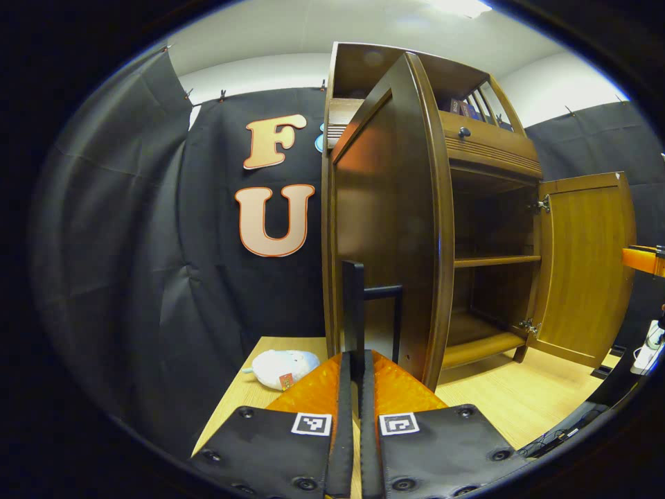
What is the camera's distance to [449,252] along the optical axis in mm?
104

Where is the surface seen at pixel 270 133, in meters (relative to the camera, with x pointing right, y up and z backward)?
(-0.284, 0.576, -0.826)

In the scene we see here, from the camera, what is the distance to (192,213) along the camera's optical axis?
790 millimetres

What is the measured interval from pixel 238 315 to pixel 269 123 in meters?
0.996

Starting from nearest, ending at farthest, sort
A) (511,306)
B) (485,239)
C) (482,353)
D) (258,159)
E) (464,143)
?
(464,143)
(482,353)
(511,306)
(485,239)
(258,159)

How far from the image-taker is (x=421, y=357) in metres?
0.111

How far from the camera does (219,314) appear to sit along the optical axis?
859mm

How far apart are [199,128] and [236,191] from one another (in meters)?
0.505

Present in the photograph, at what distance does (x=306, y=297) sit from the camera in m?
0.872

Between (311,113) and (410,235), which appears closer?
(410,235)

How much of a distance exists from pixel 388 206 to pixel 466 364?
0.666m

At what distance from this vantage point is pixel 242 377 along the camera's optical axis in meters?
0.499

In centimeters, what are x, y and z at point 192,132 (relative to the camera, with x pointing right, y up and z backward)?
(-71.5, 65.6, -79.4)

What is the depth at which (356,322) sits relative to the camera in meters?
0.109

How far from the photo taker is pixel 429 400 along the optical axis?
2.62 inches

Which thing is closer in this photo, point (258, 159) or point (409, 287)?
point (409, 287)

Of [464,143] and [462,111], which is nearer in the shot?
[464,143]

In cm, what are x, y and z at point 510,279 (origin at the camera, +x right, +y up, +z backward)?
(54.7, -10.5, -51.8)

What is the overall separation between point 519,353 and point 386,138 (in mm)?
754

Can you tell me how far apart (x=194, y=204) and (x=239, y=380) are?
2.554ft

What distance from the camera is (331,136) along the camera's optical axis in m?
0.352

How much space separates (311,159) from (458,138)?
1.942 feet

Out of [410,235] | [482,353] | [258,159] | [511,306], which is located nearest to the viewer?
[410,235]
